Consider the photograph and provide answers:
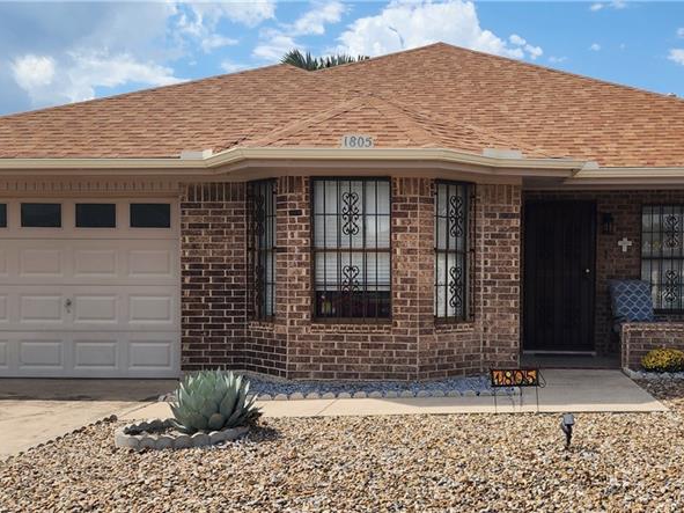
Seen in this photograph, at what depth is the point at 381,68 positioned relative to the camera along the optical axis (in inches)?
478

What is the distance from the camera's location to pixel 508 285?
7.90m

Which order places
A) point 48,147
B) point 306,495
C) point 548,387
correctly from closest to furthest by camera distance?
point 306,495 < point 548,387 < point 48,147

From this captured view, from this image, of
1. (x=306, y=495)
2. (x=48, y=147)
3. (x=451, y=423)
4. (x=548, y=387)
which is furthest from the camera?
(x=48, y=147)

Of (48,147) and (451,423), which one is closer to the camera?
(451,423)

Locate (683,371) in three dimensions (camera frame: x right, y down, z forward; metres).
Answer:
(3.97, 1.34, 7.81)

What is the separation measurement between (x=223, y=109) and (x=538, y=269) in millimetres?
4979

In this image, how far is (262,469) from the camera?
15.3ft

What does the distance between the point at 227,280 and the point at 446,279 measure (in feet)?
8.40

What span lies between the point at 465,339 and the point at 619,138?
3.62 metres

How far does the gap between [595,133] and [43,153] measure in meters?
6.91

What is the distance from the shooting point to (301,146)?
23.8 feet

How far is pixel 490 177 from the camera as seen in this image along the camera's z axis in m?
7.73

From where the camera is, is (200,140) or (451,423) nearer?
(451,423)

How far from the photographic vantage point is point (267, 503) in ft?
13.4

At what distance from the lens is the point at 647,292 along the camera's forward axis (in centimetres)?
904

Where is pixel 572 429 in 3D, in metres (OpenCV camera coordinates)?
(1.70, 1.27, 5.04)

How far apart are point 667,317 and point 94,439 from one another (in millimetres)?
7315

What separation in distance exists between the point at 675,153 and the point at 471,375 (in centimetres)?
380

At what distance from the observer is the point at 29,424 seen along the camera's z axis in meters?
6.56

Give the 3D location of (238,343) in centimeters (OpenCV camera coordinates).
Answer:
(-119, 102, 848)

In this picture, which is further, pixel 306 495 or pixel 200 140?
pixel 200 140

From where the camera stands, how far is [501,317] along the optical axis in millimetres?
7925
